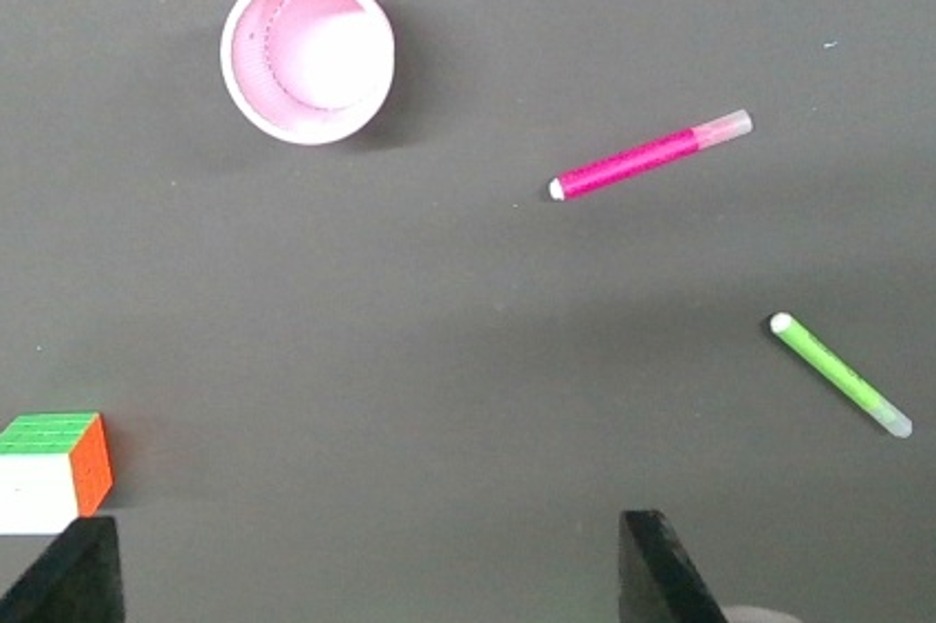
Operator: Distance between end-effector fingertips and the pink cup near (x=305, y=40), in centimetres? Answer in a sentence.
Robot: Measured at the fingertips, my distance to the pink cup near (x=305, y=40) is 41.9 cm.
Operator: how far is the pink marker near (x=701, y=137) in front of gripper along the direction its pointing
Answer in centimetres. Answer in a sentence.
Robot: The gripper's remaining advance to be level with the pink marker near (x=701, y=137) is 39.6 cm.
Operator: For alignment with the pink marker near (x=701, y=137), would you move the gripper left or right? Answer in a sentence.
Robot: Aligning the TCP with the pink marker near (x=701, y=137) requires a shift to the right.
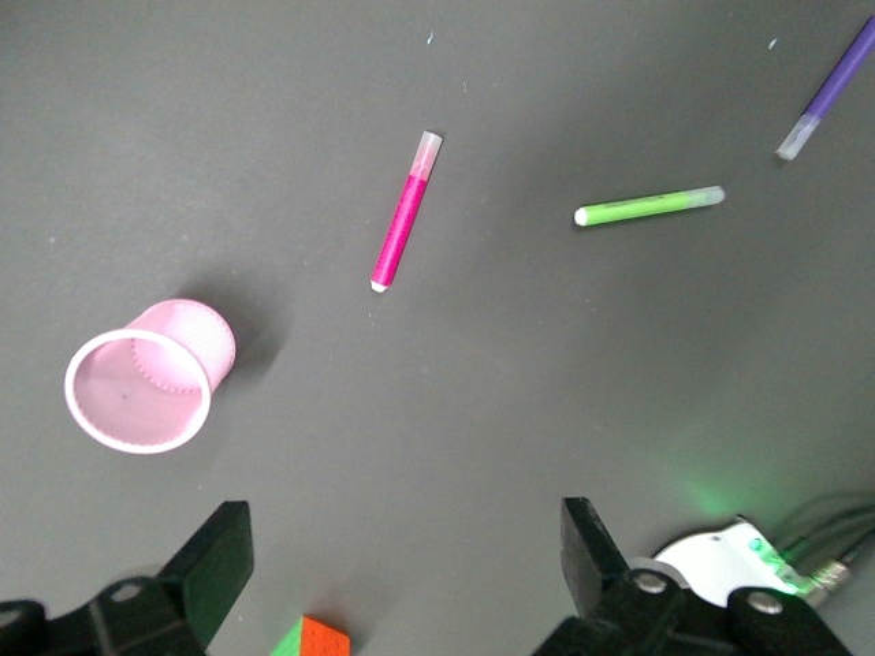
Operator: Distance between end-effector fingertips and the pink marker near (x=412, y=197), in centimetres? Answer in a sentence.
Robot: Measured at the fingertips, my distance to the pink marker near (x=412, y=197) is 31.5 cm.
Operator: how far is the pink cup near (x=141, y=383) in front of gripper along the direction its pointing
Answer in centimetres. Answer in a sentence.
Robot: The gripper's remaining advance to be level with the pink cup near (x=141, y=383) is 26.3 cm.
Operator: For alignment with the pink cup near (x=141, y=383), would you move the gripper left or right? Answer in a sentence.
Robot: Aligning the TCP with the pink cup near (x=141, y=383) requires a shift to the left.
